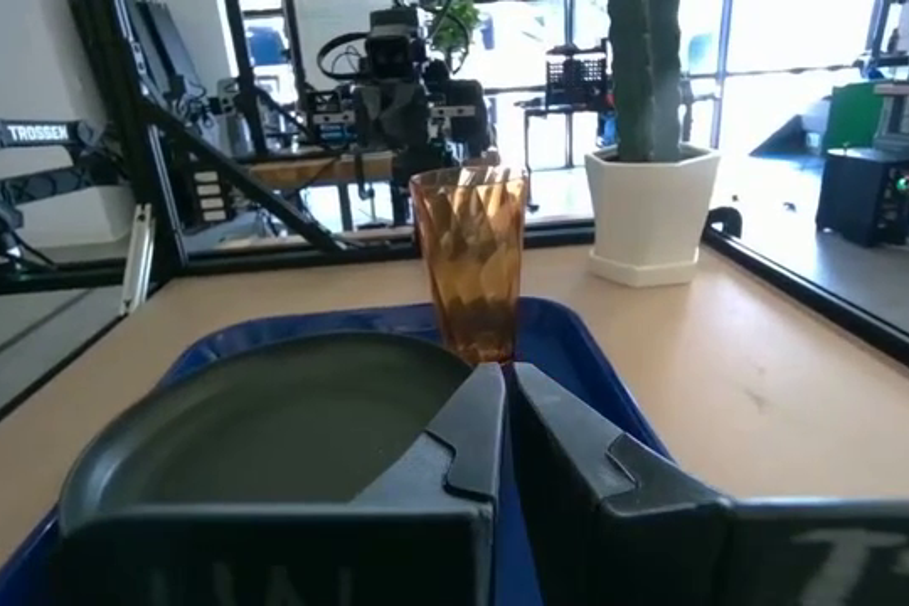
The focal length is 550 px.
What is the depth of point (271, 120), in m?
2.07
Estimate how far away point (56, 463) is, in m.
0.41
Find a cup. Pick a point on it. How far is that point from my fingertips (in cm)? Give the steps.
Where the fingertips would meet: at (515, 396), depth ≈ 10.9 cm
Cup: at (472, 196), depth ≈ 43.1 cm
Forward = object depth - fingertip depth = 43.1 - 10.9 = 32.2 cm
Right of the fingertips ≈ -0.3 cm
Down from the fingertips ≈ -10.3 cm
Distance = √(forward² + right² + down²) = √(32.2² + (-0.3)² + (-10.3)²) = 33.8 cm
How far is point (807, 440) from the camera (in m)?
0.36
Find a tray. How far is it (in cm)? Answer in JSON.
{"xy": [558, 347], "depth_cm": 50.5}
